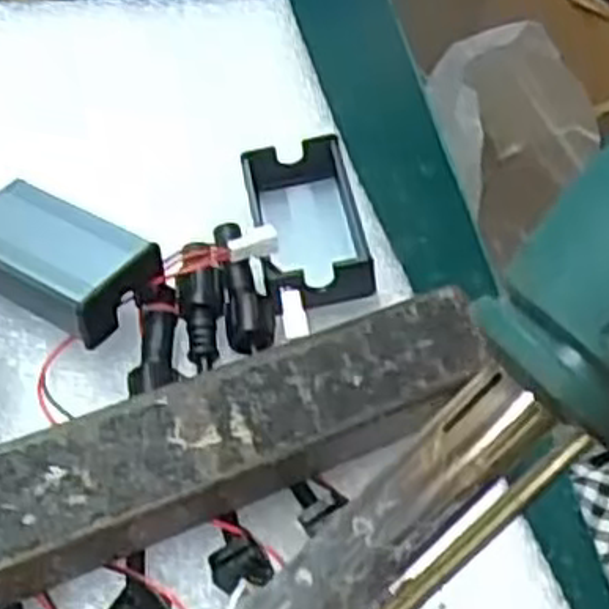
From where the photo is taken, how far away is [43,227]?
269 millimetres

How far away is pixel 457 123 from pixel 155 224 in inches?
14.42

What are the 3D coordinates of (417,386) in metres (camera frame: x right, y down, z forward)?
(0.027, 0.019, 0.257)

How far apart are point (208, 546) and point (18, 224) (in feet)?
0.32

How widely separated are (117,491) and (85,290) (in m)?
0.05

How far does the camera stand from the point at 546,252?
0.15 m

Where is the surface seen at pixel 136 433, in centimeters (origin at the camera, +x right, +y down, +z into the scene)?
(-3.7, 2.8, 23.2)

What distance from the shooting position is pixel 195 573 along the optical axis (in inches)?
9.21

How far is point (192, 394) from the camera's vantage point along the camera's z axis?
242mm

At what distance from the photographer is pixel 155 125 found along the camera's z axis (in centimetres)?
38.6

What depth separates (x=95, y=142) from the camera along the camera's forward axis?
0.39 m

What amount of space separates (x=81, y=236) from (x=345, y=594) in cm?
14.1

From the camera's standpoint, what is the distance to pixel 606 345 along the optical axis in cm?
14.1

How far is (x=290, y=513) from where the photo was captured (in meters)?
0.25

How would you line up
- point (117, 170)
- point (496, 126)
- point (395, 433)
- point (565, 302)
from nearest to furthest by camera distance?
point (565, 302), point (395, 433), point (117, 170), point (496, 126)

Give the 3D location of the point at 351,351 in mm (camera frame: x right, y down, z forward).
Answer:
(11, 11, 260)

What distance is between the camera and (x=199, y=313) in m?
0.27

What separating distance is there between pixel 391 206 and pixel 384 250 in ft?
0.13

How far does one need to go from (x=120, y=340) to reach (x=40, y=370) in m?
0.02

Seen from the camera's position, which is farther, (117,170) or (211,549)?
(117,170)

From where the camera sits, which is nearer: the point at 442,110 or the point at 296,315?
the point at 296,315

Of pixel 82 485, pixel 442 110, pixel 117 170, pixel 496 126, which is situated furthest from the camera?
pixel 496 126

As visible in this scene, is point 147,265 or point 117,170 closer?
point 147,265
